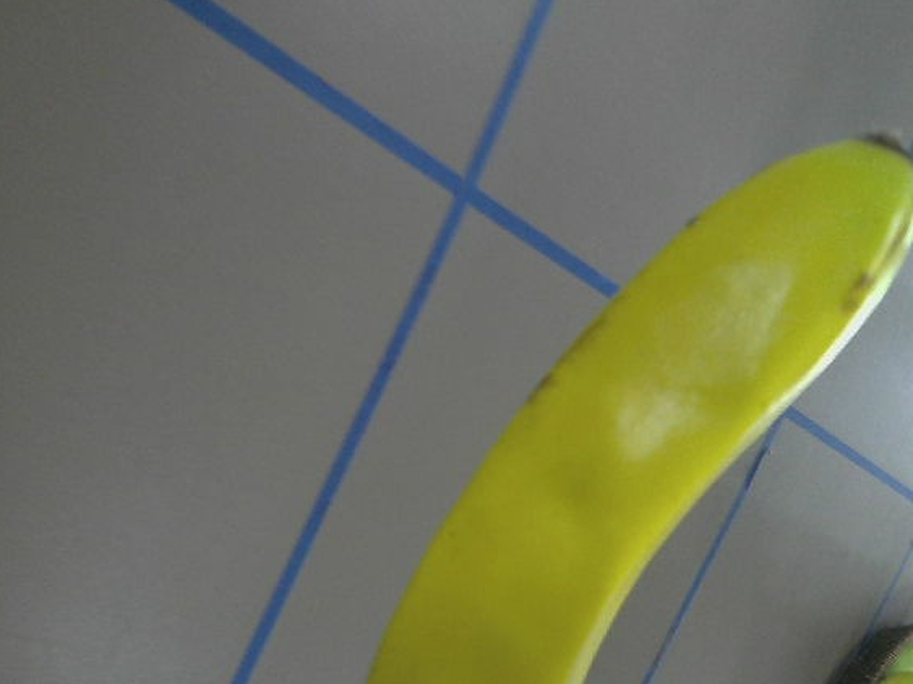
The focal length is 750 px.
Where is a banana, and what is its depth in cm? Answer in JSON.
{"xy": [702, 350], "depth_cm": 12.1}
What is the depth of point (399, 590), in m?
0.47
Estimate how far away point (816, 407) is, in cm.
67.0
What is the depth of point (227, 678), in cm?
42.2
